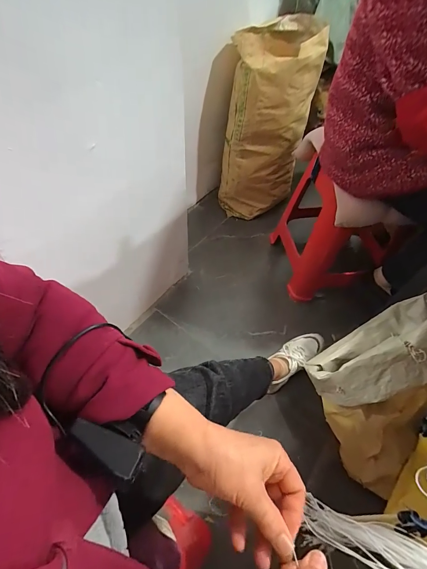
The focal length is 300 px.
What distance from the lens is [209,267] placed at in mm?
1253

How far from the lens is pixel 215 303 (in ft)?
3.794

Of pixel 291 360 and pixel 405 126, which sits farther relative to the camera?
pixel 291 360

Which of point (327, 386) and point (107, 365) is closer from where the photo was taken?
point (107, 365)

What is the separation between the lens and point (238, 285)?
3.976 feet

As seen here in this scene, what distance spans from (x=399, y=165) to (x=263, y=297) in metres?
0.622

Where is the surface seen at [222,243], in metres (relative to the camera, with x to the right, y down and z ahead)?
(0.038, -0.182, 1.338)

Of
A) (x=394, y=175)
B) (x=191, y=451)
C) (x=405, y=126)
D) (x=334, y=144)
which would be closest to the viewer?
(x=191, y=451)

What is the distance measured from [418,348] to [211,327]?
0.642 m

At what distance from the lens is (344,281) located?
1091 mm

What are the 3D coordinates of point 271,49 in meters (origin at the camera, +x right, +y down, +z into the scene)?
(0.196, -0.790, 1.017)

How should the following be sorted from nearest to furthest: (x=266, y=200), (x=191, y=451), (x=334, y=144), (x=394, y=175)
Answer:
(x=191, y=451), (x=394, y=175), (x=334, y=144), (x=266, y=200)

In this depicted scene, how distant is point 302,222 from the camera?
1.344 metres

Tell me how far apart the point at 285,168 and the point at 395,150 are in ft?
2.244

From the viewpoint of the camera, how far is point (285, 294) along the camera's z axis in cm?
117.5

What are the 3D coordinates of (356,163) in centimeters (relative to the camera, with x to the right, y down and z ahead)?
(35.6, -30.1, 75.2)

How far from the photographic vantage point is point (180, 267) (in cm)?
121.4

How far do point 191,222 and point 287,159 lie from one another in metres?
0.496

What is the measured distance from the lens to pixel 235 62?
105.1 centimetres

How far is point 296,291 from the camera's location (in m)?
1.162

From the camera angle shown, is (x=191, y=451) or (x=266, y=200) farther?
(x=266, y=200)

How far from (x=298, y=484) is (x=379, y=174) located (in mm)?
708

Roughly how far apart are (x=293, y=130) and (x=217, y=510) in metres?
1.292
